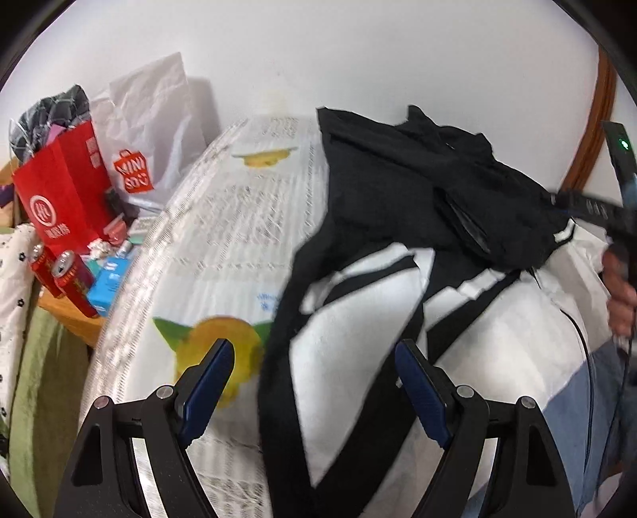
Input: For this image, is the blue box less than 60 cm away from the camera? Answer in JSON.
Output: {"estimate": true}
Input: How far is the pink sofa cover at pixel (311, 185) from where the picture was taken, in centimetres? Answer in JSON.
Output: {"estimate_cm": null}
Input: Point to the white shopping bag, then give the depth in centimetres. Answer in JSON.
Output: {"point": [147, 135], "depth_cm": 29.9}
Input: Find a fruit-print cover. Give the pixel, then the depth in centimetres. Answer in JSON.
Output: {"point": [238, 222], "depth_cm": 20.1}
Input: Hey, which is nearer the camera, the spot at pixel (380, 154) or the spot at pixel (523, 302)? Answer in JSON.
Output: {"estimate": "spot at pixel (523, 302)"}
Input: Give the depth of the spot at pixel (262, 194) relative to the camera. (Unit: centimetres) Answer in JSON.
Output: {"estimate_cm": 22.8}
